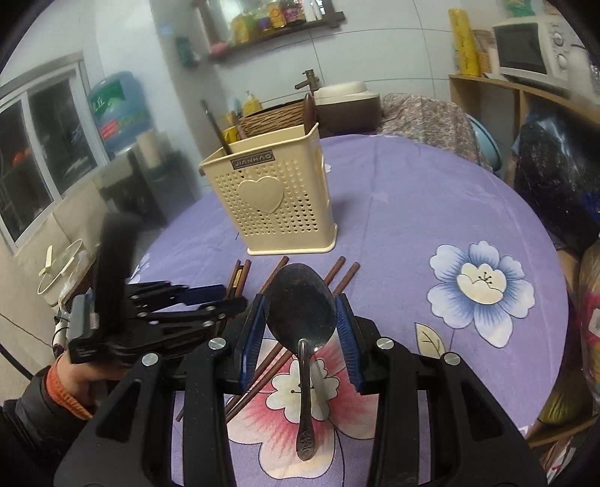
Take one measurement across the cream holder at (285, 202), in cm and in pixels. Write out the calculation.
Actual size ≈ 16.7 cm
Edges: (256, 136), (293, 253)
Size in the image = √((293 - 256)² + (253 - 136)²) = 123 px
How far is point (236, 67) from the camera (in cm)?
98.8
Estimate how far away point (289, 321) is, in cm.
11.7
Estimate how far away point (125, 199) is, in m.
0.890
